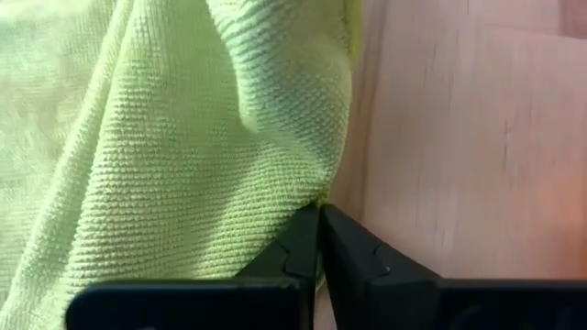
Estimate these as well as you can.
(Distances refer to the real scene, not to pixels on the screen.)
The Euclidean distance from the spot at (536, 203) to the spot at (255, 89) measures 9.3 centimeters.
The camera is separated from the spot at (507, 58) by 10.0 centimeters.
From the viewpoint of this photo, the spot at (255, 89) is 9.1 centimeters away.
